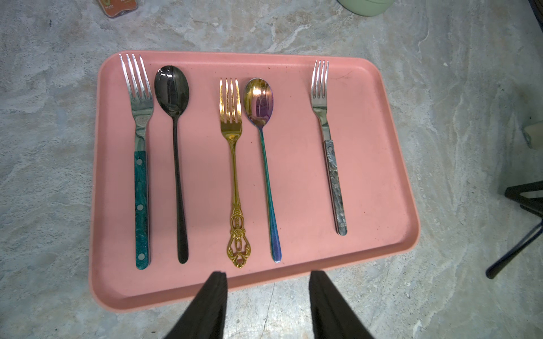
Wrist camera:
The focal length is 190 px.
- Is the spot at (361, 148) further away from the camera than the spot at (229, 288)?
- Yep
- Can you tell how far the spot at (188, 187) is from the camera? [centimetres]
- About 21.9cm
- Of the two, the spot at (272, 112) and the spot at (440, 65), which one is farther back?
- The spot at (440, 65)
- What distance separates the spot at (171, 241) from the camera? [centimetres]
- About 20.5cm
